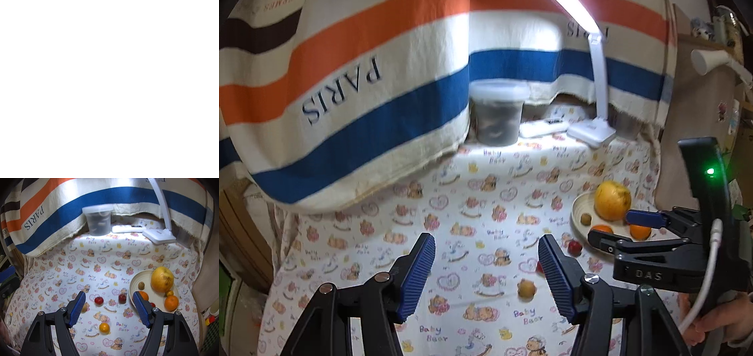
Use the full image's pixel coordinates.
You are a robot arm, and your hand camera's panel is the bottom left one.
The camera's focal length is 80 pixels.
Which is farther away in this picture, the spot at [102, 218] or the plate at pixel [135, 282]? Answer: plate at pixel [135, 282]
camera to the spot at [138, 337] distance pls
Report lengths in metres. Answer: 0.163
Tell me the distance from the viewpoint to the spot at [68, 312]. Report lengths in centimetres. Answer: 6.9
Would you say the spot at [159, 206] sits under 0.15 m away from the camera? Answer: No
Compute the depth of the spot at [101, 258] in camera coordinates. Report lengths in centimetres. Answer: 31.4
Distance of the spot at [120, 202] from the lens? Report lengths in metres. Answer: 0.207
